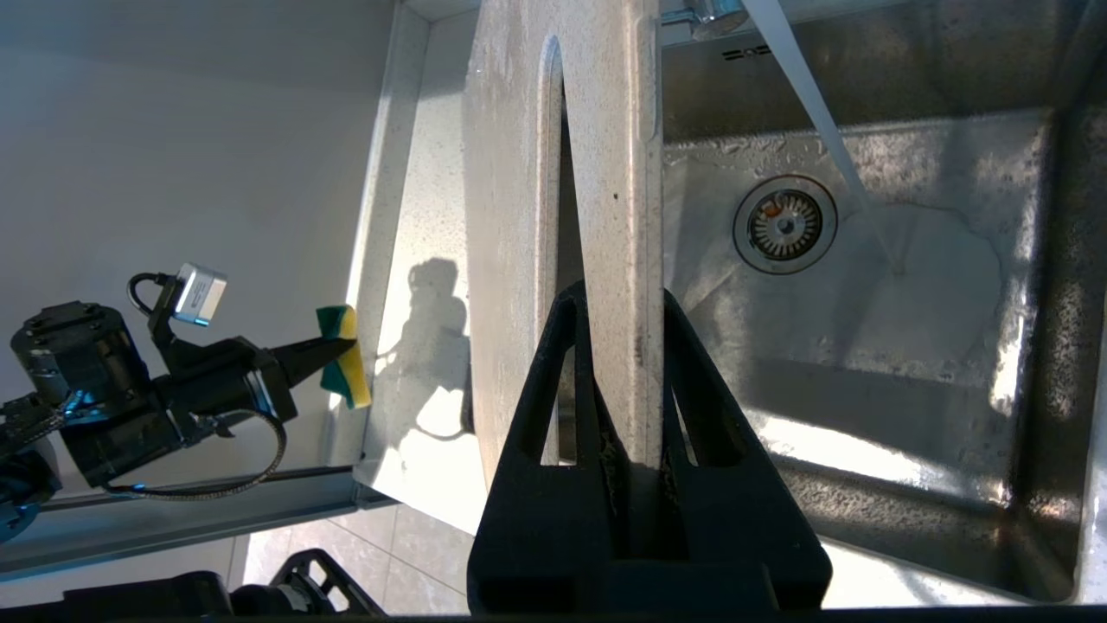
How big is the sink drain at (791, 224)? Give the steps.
Actual size ≈ 11.1 cm
Opposite edges: (733, 224), (835, 224)
Size in the image = 835 − 733 = 102 px
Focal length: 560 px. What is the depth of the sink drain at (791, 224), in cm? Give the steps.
Depth = focal length × actual size ÷ size in the image = 560 × 11.1 ÷ 102 = 60.9 cm
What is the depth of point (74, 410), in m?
0.402
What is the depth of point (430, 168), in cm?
69.1
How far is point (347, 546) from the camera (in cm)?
195.4
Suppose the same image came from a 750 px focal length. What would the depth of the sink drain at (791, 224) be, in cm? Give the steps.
Depth = focal length × actual size ÷ size in the image = 750 × 11.1 ÷ 102 = 81.6 cm
